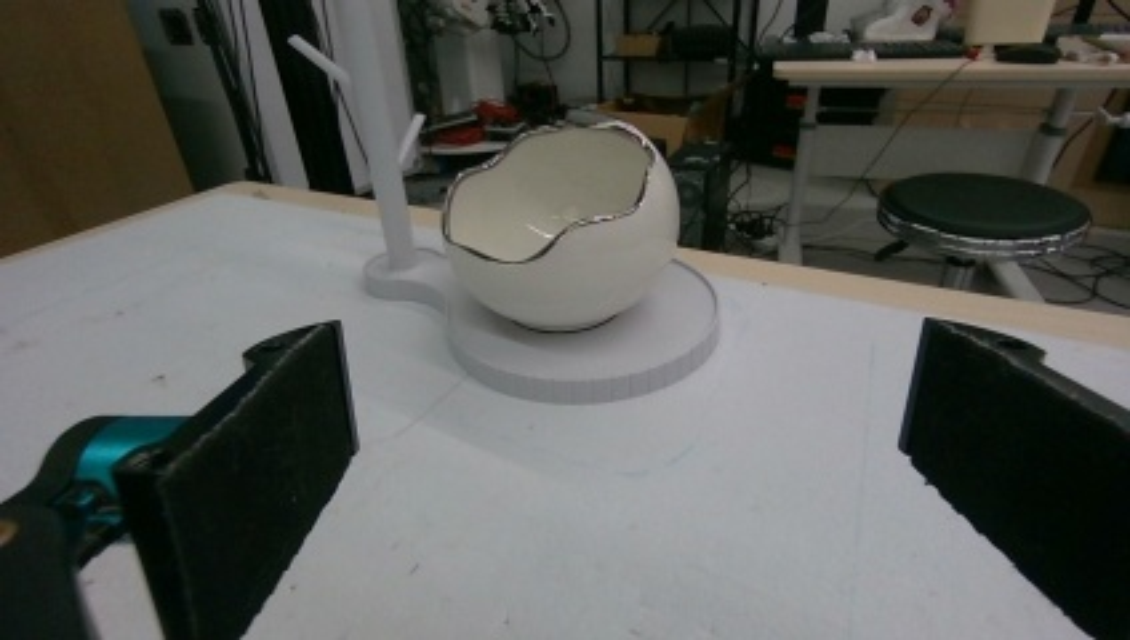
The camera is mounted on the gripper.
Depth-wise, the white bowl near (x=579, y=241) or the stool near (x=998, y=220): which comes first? That's the white bowl.
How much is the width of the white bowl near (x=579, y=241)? Just about 12.7cm.
